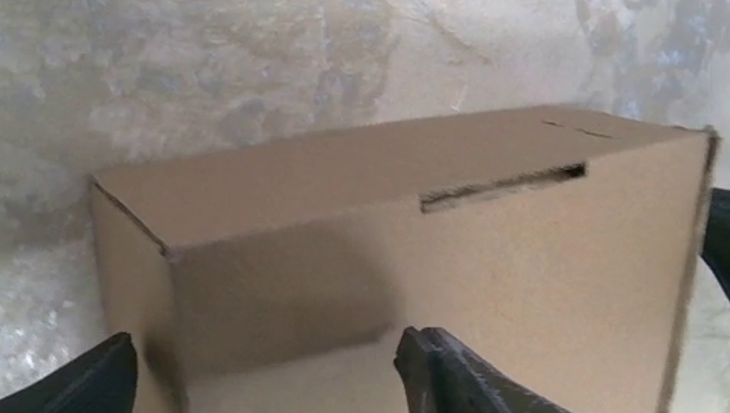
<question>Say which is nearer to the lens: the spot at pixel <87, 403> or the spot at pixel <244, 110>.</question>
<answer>The spot at pixel <87, 403></answer>
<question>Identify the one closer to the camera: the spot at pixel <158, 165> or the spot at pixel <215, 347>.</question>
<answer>The spot at pixel <215, 347></answer>
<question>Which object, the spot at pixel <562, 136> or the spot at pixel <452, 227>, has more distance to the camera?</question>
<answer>The spot at pixel <562, 136></answer>
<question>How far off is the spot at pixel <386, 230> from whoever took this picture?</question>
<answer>15.0 cm</answer>
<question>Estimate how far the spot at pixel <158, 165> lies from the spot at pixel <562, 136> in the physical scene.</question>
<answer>12.4 cm</answer>
